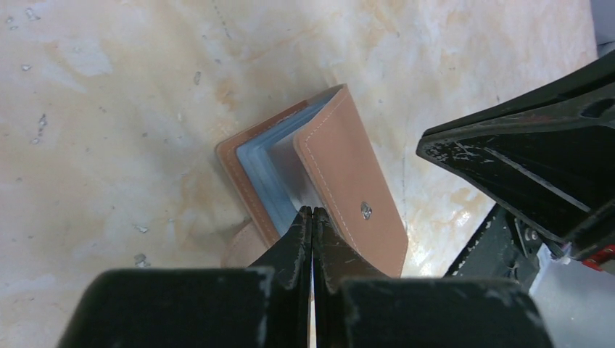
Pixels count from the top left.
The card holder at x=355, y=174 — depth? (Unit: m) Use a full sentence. The camera sees the card holder at x=355, y=174 at a depth of 0.159 m.
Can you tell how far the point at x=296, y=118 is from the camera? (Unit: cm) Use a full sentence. The point at x=296, y=118 appears at a camera distance of 16.4 cm.
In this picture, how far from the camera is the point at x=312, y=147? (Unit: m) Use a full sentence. The camera sees the point at x=312, y=147 at a depth of 0.132 m.
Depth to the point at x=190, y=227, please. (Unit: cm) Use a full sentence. In camera coordinates, the point at x=190, y=227 has a depth of 14.5 cm.
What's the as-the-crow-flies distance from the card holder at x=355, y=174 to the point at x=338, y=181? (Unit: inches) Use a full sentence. Between the card holder at x=355, y=174 and the point at x=338, y=181, the distance is 0.7 in.
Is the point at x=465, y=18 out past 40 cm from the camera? No.
